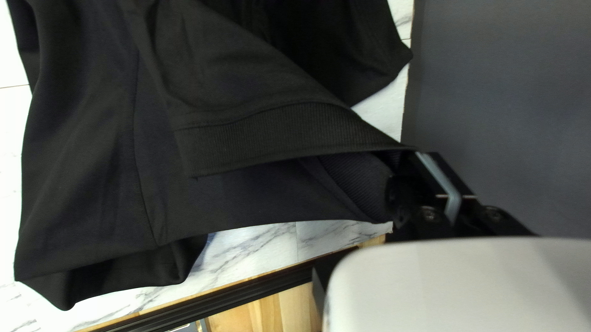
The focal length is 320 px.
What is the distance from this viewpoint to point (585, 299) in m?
0.07

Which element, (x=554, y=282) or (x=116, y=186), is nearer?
(x=554, y=282)

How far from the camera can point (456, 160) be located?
0.41 metres

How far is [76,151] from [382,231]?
40.1cm

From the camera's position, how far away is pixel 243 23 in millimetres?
297

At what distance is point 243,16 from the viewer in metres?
0.30

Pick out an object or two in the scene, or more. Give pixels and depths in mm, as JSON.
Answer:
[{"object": "ribbed collar", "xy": [265, 132], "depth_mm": 151}]

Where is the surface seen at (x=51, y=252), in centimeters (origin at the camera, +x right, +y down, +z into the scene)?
(-19.8, 7.1, 27.4)

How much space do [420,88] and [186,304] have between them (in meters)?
0.41

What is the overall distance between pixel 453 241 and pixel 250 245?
1.154 feet

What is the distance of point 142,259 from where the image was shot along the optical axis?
1.150ft

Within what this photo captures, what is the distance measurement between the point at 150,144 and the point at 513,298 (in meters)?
0.28

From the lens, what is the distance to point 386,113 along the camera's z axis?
402mm

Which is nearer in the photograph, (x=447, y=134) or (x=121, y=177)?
(x=121, y=177)

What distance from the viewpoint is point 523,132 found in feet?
1.06

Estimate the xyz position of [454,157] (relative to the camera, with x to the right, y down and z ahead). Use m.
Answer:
(0.214, -0.013, 0.412)

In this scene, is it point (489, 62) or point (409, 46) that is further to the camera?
point (409, 46)

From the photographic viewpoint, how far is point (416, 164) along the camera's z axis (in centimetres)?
13.8
